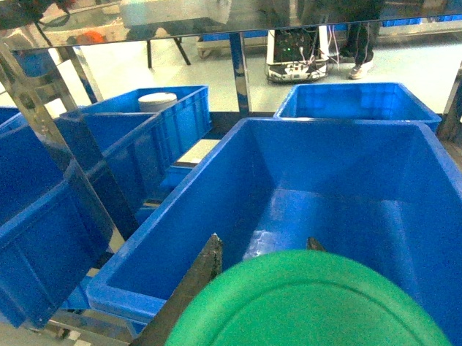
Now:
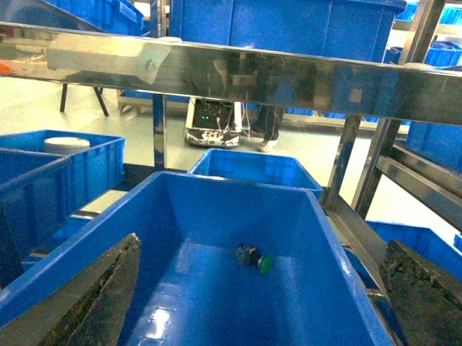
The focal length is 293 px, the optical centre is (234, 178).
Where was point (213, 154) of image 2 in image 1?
[300, 91]
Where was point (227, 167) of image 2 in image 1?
[317, 103]
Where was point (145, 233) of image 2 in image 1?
[237, 183]
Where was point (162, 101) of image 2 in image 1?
[240, 40]
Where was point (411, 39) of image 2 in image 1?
out of view
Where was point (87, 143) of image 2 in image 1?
[174, 96]
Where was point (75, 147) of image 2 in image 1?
[164, 102]
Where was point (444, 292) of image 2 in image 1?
on the gripper
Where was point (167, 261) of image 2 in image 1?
[261, 208]
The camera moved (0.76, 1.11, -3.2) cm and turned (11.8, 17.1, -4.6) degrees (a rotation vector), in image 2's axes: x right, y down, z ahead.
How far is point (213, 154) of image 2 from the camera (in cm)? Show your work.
Same point in image 1: (300, 91)
Lens distortion: small
Without the rotation = (300, 91) rotated by (-11.8, -17.1, 4.6) degrees = (214, 157)
Disparity in y = 157 − 154 = 3 px, too small to triangulate
Estimated depth ≈ 107.5 cm
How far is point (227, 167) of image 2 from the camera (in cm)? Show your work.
Same point in image 1: (317, 103)
Lens distortion: small
Without the rotation = (317, 103) rotated by (-11.8, -17.1, 4.6) degrees = (229, 170)
Disparity in y = 170 − 167 = 3 px, too small to triangulate
Estimated depth ≈ 108.9 cm
